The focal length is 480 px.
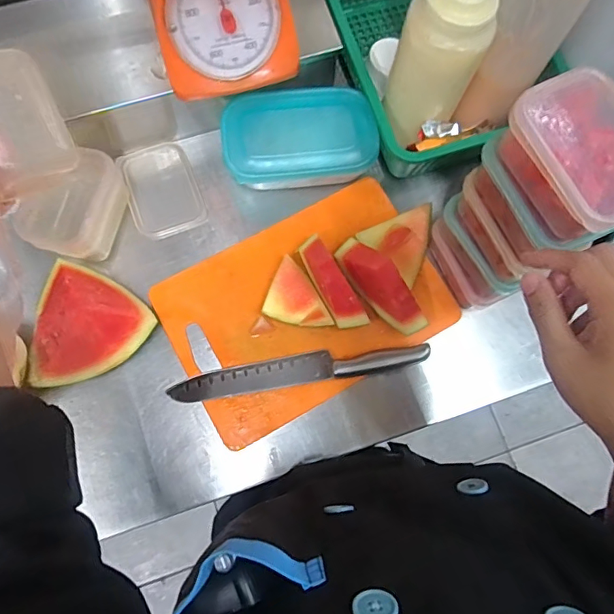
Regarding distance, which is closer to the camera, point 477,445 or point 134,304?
point 134,304

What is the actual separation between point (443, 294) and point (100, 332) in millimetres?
366

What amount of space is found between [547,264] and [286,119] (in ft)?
1.15

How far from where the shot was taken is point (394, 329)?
527 millimetres

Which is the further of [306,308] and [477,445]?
[477,445]

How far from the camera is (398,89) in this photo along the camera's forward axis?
496mm

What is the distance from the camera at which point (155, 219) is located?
21.55 inches

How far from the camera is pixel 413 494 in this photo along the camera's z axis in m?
0.32

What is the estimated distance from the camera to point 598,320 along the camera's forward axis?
0.27m

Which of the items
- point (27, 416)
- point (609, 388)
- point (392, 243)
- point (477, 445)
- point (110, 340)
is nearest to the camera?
point (609, 388)

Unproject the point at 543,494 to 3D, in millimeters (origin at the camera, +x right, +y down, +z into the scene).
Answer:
(150, 119, 306)

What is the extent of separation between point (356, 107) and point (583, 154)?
27.9 cm

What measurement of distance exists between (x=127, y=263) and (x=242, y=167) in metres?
0.17

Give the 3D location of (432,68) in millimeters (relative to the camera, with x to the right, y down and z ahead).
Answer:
(117, -223, 451)

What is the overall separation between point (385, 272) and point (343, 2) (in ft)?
1.24

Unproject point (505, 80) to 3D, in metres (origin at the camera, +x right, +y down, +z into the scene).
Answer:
(0.197, -0.225, 0.480)

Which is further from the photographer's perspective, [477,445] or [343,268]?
[477,445]

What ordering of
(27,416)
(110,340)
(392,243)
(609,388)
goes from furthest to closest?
1. (392,243)
2. (110,340)
3. (27,416)
4. (609,388)

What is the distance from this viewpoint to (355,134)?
53.5 cm

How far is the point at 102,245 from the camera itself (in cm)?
50.6

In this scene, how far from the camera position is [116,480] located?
487mm

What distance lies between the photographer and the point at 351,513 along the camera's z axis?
0.30m

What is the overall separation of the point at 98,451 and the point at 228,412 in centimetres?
13.6
